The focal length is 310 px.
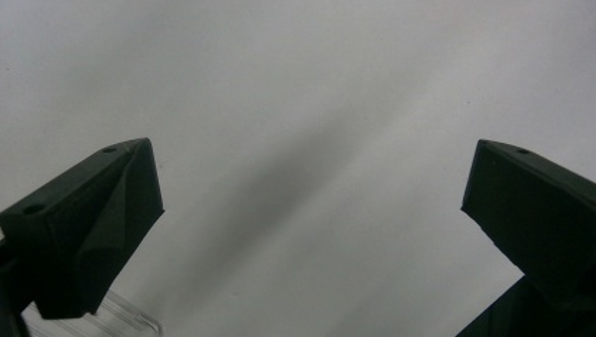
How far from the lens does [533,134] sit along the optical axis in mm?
160

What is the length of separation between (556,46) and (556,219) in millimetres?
133

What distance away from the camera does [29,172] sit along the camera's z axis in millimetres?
137

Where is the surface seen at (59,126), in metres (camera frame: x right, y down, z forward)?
(-0.104, -0.018, 0.135)

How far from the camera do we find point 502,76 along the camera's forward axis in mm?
152

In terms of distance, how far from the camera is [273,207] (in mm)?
153

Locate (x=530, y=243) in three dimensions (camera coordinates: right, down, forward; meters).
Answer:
(0.054, 0.018, 0.072)

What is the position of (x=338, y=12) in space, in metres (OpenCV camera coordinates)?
(0.018, -0.070, 0.137)

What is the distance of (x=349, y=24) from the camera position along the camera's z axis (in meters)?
0.139

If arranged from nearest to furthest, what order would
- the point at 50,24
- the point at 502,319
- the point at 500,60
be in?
the point at 50,24 → the point at 500,60 → the point at 502,319

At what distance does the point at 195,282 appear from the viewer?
156 millimetres

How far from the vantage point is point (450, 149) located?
15.6cm

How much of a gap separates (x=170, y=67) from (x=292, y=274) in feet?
0.378

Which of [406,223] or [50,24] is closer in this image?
[50,24]

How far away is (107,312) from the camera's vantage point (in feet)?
0.504

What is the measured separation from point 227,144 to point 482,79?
12.7 cm

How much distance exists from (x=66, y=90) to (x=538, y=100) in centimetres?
22.3

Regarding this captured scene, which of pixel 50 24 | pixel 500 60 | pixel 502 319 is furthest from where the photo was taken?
pixel 502 319

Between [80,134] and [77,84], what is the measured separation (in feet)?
0.070

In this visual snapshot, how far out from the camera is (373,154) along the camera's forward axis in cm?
15.3

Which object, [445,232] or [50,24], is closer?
[50,24]

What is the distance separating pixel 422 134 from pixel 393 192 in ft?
0.104
